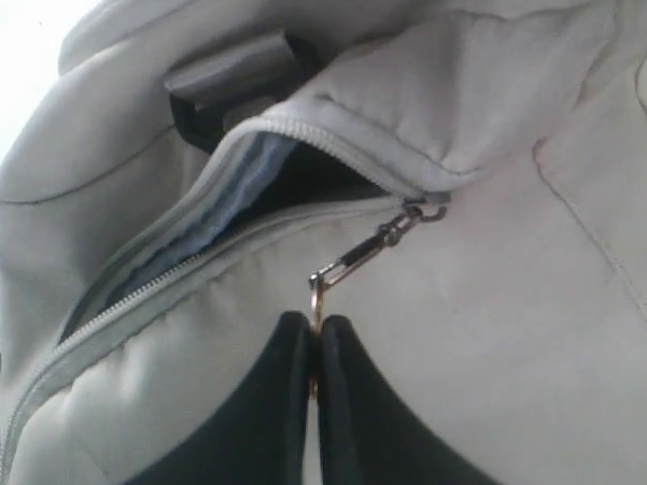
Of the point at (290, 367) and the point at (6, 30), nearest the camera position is the point at (290, 367).
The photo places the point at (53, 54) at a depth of 367mm.
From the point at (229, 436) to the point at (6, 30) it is 432mm.
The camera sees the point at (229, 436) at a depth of 72mm.
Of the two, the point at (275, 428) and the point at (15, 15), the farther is the point at (15, 15).
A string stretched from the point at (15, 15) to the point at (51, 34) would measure 47mm.
